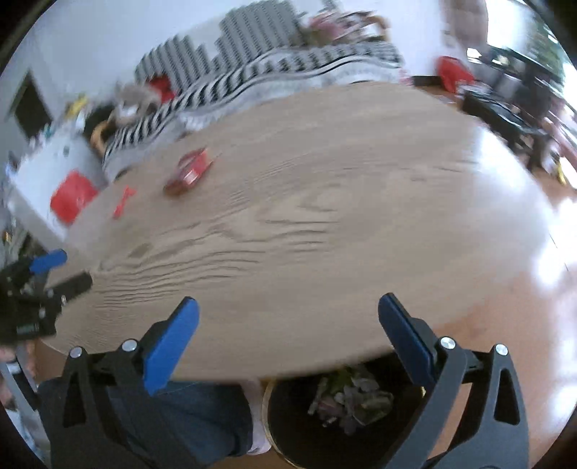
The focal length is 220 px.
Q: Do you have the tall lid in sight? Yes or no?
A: no
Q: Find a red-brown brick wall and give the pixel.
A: I can't answer that: there isn't a red-brown brick wall in the photo.
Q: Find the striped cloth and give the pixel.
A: [252, 79]
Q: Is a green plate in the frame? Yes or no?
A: no
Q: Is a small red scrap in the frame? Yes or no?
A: yes
